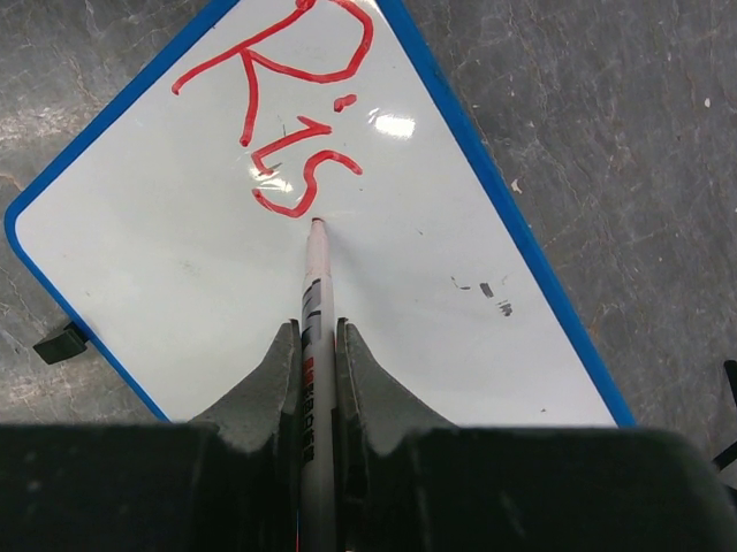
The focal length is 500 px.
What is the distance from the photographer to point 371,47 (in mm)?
152

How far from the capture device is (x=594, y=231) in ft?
1.302

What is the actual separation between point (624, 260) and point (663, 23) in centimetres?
18.8

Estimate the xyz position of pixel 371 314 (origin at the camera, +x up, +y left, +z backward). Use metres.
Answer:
(-0.015, -0.001, -0.198)

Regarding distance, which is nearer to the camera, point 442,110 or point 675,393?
point 442,110

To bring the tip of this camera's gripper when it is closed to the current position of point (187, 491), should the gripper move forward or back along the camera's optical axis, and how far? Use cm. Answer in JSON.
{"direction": "back", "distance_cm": 11.3}

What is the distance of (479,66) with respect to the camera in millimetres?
347

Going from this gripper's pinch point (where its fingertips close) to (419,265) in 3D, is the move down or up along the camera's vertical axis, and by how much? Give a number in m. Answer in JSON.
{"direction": "up", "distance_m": 0.021}

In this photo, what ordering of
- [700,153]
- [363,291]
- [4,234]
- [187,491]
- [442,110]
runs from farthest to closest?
[700,153]
[4,234]
[363,291]
[442,110]
[187,491]

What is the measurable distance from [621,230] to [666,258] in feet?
0.180

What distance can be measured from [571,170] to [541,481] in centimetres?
38.9

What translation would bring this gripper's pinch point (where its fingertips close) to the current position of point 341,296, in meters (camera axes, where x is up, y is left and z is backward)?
(0.009, -0.003, -0.049)

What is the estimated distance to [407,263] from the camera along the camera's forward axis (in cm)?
18.4

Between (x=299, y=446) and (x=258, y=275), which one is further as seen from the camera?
(x=258, y=275)

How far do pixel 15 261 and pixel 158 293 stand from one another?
0.315 ft

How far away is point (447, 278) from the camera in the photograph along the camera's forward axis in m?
0.183

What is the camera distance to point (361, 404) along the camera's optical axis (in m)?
0.086

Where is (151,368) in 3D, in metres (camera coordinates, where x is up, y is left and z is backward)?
(-0.047, 0.111, -0.246)

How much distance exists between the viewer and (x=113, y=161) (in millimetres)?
192

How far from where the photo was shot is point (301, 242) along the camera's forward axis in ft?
0.625

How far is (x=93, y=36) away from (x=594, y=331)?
1.300 feet

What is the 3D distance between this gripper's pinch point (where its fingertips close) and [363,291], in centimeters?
4.8

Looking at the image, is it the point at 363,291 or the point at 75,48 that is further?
the point at 75,48

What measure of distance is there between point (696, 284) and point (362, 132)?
1.307ft

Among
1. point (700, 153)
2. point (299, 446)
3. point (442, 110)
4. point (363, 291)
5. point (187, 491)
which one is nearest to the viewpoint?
point (187, 491)

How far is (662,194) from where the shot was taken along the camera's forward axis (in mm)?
421

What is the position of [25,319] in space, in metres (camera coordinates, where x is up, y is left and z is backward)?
(-0.023, 0.184, -0.252)
